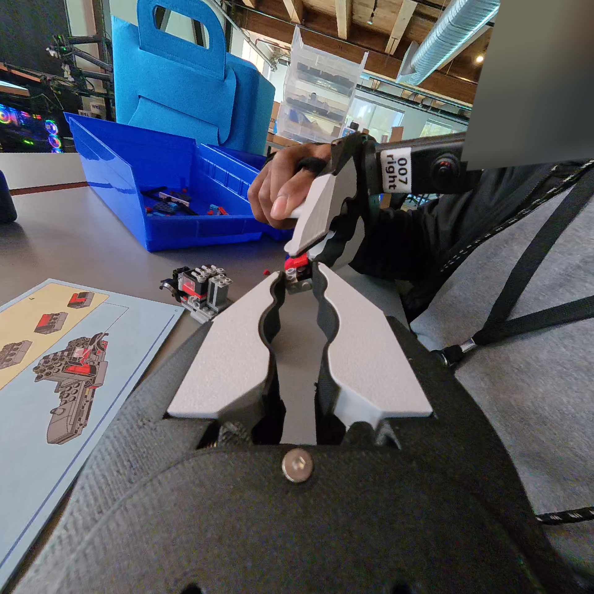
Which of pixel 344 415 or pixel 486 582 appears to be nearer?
pixel 486 582

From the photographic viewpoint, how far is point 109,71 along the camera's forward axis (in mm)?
2692

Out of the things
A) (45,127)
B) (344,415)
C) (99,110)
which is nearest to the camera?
(344,415)

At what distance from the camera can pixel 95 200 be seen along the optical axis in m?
0.41

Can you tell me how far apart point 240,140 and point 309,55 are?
134.3cm

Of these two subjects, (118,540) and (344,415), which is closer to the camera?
(118,540)

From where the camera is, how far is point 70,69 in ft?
8.56

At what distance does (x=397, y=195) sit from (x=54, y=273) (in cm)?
217.7

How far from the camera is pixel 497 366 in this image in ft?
0.70

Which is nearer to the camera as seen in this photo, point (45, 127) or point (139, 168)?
point (139, 168)

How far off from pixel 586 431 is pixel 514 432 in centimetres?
4.2

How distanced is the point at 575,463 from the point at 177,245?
1.361 feet

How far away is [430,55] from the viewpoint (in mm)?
3833

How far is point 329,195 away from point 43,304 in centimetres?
25.3

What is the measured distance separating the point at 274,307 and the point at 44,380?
0.17 metres

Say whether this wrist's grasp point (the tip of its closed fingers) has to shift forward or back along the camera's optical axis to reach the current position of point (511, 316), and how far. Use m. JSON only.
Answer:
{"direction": "forward", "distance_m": 0.065}

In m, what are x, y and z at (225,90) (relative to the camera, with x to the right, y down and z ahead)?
(-0.153, -0.445, 0.536)

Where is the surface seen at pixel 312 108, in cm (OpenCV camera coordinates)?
(9.6, -118.7, 156.9)

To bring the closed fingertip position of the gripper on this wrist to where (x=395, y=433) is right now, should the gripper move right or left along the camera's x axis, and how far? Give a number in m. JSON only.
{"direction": "right", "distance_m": 0.023}

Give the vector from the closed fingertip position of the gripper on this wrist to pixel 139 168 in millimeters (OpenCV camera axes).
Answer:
(-308, -236, 335)

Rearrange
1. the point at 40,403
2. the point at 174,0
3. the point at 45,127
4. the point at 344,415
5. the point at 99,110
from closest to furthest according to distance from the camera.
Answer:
1. the point at 344,415
2. the point at 40,403
3. the point at 174,0
4. the point at 45,127
5. the point at 99,110

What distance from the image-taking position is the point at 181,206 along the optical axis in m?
0.46

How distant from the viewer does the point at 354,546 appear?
0.133 ft

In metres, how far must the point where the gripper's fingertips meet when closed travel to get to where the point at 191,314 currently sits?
0.14

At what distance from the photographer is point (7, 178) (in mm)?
378

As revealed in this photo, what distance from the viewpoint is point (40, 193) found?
1.217ft

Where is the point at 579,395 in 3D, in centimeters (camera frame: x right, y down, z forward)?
(17.7, 6.2, 15.6)
